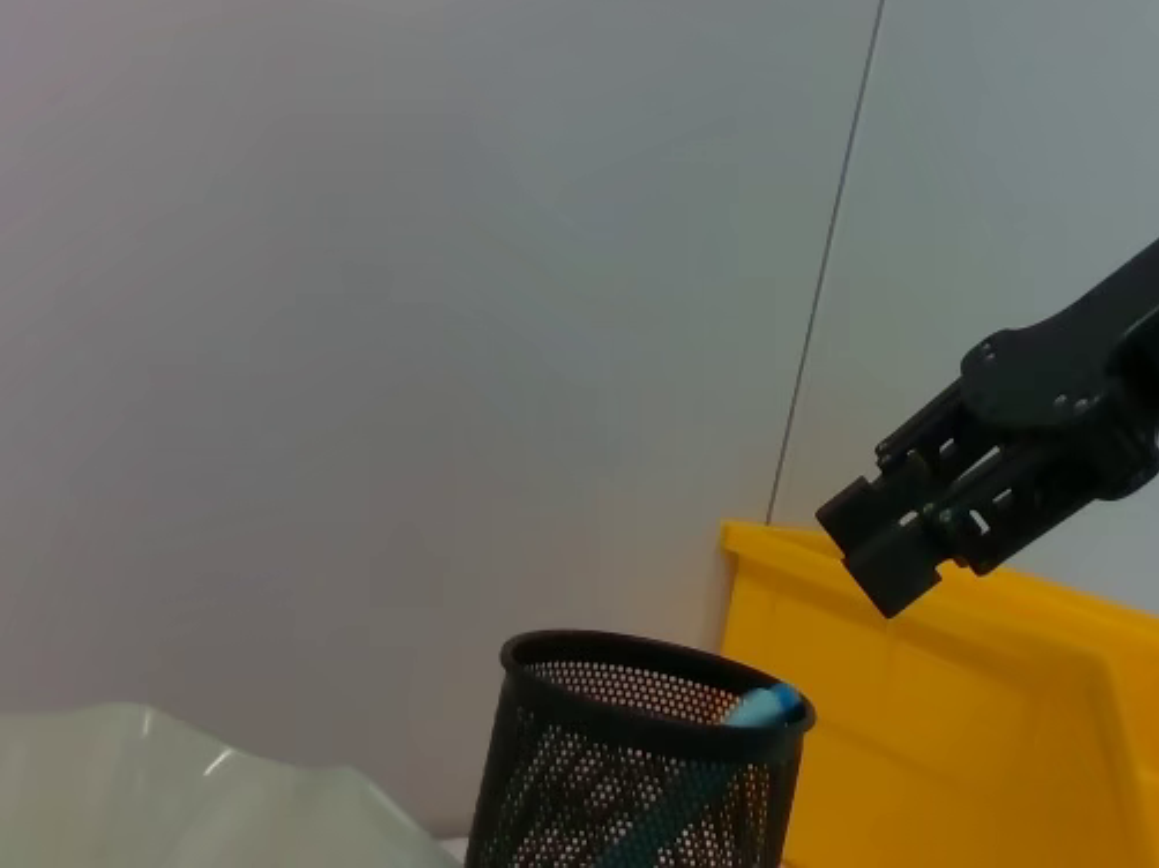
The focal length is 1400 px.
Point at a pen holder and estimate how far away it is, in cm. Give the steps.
Position in the image: (617, 769)
Opposite edges: (493, 742), (793, 795)
Apparent size = √((793 − 493)² + (795 − 742)²) = 305 px
Physical size ≈ 7.4 cm
Distance from the camera = focal length × physical size ÷ apparent size = 1400 × 7.4 ÷ 305 = 34.0 cm
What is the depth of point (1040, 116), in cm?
69.6
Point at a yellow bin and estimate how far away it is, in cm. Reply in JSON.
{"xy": [1028, 723], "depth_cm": 46.8}
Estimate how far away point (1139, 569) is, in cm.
82.8
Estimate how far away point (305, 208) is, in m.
0.435
